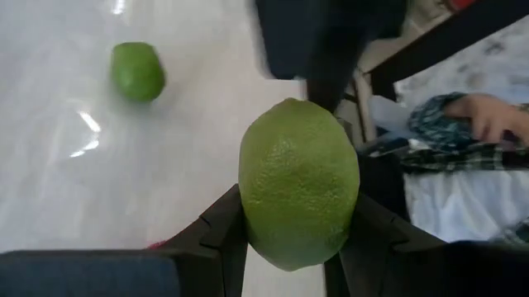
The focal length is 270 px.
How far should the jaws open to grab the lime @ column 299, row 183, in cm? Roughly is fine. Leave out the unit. 4
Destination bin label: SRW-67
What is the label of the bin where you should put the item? SRW-67
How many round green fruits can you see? There are two round green fruits in view.
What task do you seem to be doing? Picking up a green fruit
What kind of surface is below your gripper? It is a shiny, whitish surface.
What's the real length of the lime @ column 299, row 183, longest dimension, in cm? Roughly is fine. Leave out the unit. 5
